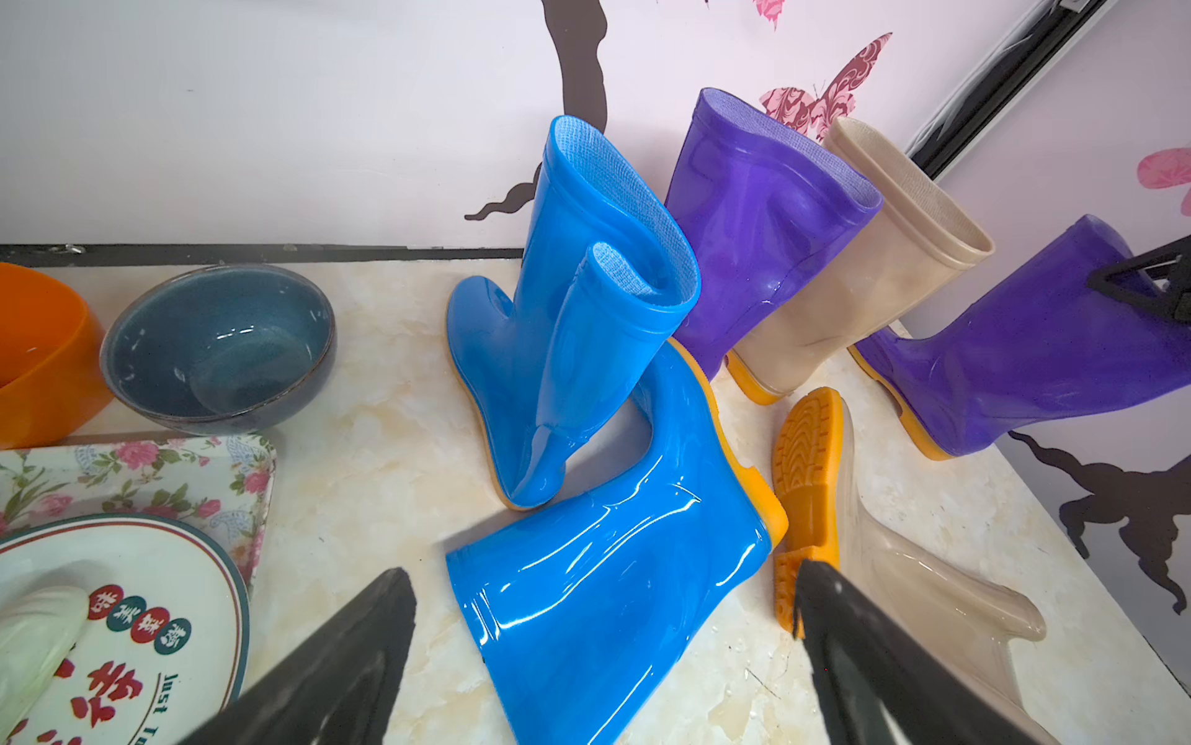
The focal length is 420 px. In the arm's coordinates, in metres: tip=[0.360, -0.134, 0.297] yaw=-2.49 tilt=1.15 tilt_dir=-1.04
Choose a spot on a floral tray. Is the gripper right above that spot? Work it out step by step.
Floral tray: pixel (200, 482)
Where the gripper would land: (503, 670)
Gap right in the picture ~ -0.241 m
Gap up in the picture ~ 0.106 m
Picture right, in the arm's axes = (cos(yaw), sin(yaw)) = (cos(-2.49), sin(-2.49)) = (-0.795, -0.606)
Picture up, in the arm's axes = (-sin(yaw), cos(yaw)) = (0.606, -0.795)
Move = gap right * picture right + gap up * picture up = -0.241 * (-0.795, -0.606) + 0.106 * (0.606, -0.795) = (0.256, 0.062) m
Goal = tip + move = (0.360, -0.134) + (0.256, 0.062) = (0.616, -0.072) m
Distance to move = sqrt(0.256**2 + 0.062**2) = 0.263 m
Lined up (within 0.02 m)? 0.263 >= 0.02, so no
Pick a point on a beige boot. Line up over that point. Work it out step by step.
Beige boot: pixel (920, 241)
Where the gripper would land: (503, 670)
Gap right in the picture ~ 0.263 m
Gap up in the picture ~ 0.243 m
Picture right, in the arm's axes = (cos(yaw), sin(yaw)) = (cos(-2.49), sin(-2.49)) = (-0.795, -0.606)
Picture up, in the arm's axes = (-sin(yaw), cos(yaw)) = (0.606, -0.795)
Move = gap right * picture right + gap up * picture up = 0.263 * (-0.795, -0.606) + 0.243 * (0.606, -0.795) = (-0.062, -0.353) m
Goal = tip + move = (0.360, -0.134) + (-0.062, -0.353) = (0.298, -0.487) m
Distance to move = sqrt((-0.062)**2 + (-0.353)**2) = 0.358 m
Lined up to begin with (within 0.02 m)? 0.358 >= 0.02, so no
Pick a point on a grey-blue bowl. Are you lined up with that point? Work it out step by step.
Grey-blue bowl: pixel (217, 355)
Where the gripper would land: (503, 670)
Gap right in the picture ~ -0.267 m
Gap up in the picture ~ 0.199 m
Picture right, in the arm's axes = (cos(yaw), sin(yaw)) = (cos(-2.49), sin(-2.49)) = (-0.795, -0.606)
Picture up, in the arm's axes = (-sin(yaw), cos(yaw)) = (0.606, -0.795)
Move = gap right * picture right + gap up * picture up = -0.267 * (-0.795, -0.606) + 0.199 * (0.606, -0.795) = (0.333, 0.004) m
Goal = tip + move = (0.360, -0.134) + (0.333, 0.004) = (0.693, -0.130) m
Distance to move = sqrt(0.333**2 + 0.004**2) = 0.333 m
Lined up (within 0.02 m)? 0.333 >= 0.02, so no
